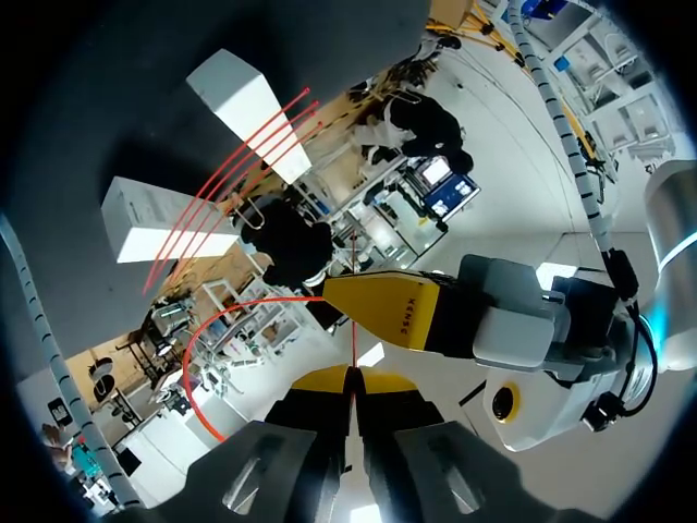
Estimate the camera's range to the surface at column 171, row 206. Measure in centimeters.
~26.5 cm.
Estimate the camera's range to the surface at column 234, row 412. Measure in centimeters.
~472.0 cm.
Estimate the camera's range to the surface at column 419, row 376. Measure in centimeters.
~240.8 cm.
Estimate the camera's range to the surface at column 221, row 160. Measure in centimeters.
~34.2 cm.
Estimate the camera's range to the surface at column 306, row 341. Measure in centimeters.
~488.6 cm.
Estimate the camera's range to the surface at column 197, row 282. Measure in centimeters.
~245.3 cm.
